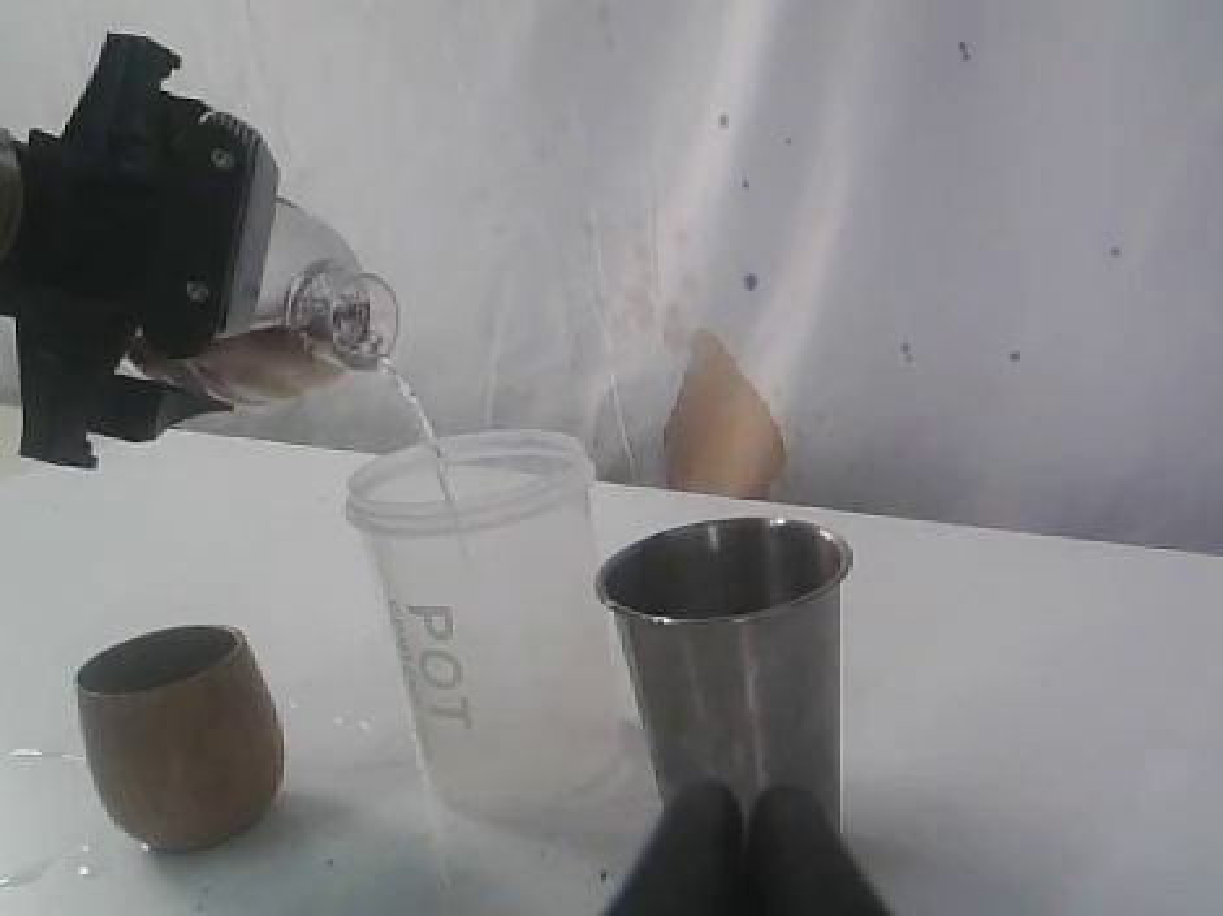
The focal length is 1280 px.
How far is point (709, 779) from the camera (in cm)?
42.7
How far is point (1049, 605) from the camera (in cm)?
68.3
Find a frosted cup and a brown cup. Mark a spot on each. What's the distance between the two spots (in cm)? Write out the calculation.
Frosted cup: pixel (487, 565), depth ≈ 49.8 cm
Brown cup: pixel (183, 729), depth ≈ 50.8 cm
Offset across the image ≈ 13.7 cm
Depth offset = 50.8 − 49.8 = 1.0 cm
Distance = √(offset across the image² + depth offset²) = √(13.7² + 1.0²) = 13.7 cm
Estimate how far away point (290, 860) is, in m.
0.52
